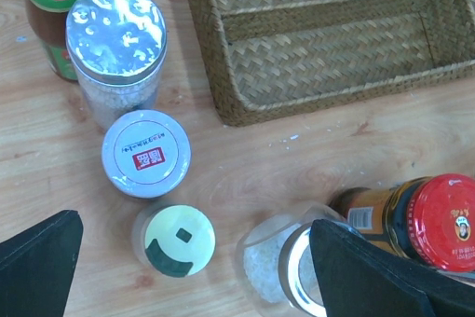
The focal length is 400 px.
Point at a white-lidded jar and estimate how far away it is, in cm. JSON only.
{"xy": [145, 155], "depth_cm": 27.5}
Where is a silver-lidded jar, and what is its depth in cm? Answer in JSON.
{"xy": [115, 20], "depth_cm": 22.6}
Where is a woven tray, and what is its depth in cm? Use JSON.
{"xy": [334, 22], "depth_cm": 41.1}
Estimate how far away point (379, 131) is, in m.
0.414
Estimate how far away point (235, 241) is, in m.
0.376
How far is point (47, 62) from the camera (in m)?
0.367
